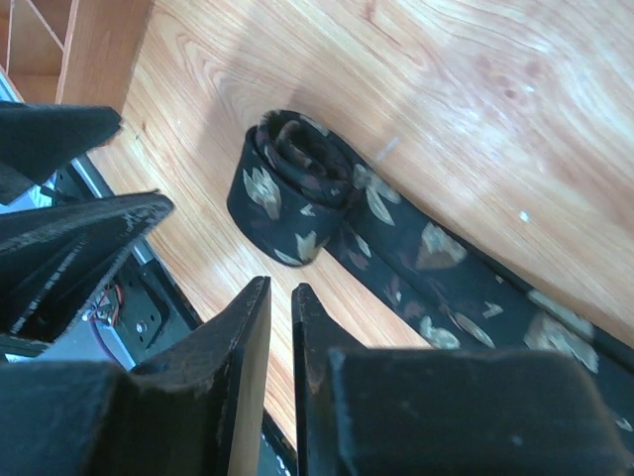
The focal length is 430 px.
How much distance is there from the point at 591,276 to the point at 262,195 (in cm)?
14.6

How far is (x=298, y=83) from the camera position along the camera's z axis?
233mm

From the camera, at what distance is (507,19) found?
168mm

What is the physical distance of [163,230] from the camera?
0.349m

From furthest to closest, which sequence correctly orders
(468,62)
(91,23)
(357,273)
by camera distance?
(91,23), (357,273), (468,62)

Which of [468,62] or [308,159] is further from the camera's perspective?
[308,159]

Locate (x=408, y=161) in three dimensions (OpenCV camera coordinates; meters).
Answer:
(0.044, -0.037, 0.207)

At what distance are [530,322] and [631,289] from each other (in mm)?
38

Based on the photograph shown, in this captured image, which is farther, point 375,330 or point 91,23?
point 91,23

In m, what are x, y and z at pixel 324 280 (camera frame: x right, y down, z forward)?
(0.004, 0.025, 0.258)

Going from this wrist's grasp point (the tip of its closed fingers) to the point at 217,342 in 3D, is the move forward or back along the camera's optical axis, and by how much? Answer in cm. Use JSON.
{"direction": "back", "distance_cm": 6.2}

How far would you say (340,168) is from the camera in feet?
0.701

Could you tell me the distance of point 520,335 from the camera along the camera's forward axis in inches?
7.06

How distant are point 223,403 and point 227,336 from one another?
0.024 metres

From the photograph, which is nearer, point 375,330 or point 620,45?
point 620,45

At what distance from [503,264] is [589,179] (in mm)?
48

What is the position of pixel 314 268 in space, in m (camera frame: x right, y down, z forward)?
(-0.002, 0.018, 0.260)

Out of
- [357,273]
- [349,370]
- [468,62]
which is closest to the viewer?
[349,370]

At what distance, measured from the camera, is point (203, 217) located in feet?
1.025

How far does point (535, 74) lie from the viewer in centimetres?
16.7

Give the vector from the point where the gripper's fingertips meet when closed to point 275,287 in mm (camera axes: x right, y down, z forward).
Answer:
(-15, 16, 136)

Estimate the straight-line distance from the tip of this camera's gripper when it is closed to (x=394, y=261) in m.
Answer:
0.080

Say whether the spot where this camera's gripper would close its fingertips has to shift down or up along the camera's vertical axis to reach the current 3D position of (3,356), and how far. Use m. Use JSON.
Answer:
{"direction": "down", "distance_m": 0.032}

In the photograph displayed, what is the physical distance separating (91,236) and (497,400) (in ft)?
0.567

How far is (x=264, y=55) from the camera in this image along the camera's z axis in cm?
24.2

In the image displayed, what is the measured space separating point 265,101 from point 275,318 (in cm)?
14.3

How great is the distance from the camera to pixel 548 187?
175 mm
